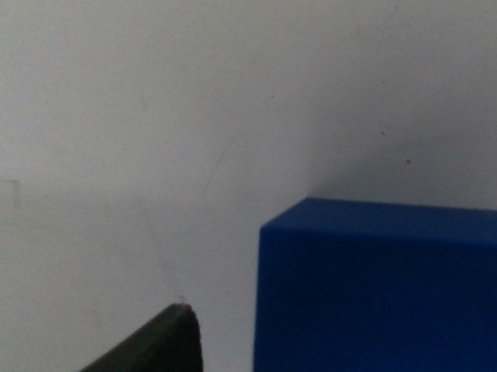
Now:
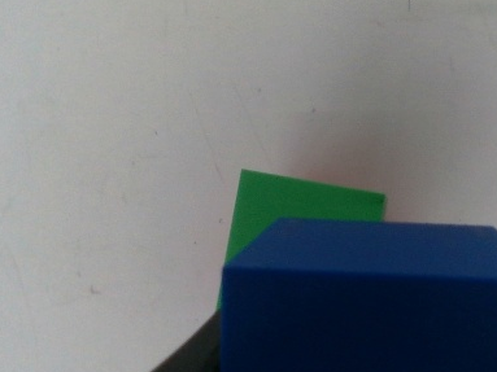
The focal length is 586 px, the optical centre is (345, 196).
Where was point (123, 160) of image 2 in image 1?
out of view
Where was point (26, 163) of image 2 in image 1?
out of view
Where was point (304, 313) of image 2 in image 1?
moved
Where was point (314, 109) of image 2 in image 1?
out of view
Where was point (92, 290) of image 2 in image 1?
out of view
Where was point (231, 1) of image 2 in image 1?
out of view
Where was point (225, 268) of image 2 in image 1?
on the gripper
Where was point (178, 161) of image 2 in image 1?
out of view
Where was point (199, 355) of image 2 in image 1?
on the gripper
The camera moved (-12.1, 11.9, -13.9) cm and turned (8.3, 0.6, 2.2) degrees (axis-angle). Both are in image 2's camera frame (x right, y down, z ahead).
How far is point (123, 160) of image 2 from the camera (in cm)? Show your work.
Match in image 1: out of view, so can't triangulate
Depth by eye ≈ 29.7 cm
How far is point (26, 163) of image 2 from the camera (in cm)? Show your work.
Match in image 1: out of view, so can't triangulate
Depth by eye ≈ 29.9 cm
